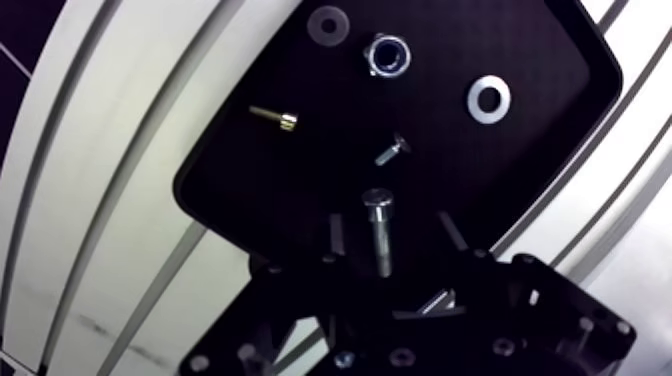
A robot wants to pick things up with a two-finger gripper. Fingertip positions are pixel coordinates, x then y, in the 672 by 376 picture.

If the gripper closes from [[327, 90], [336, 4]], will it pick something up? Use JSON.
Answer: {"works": false, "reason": "misses"}

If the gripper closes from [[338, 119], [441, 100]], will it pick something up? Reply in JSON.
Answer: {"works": false, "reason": "misses"}

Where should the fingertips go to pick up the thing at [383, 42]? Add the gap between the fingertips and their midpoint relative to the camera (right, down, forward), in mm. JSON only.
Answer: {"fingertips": [[366, 95], [401, 11]], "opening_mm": 41, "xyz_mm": [27, -60, 158]}

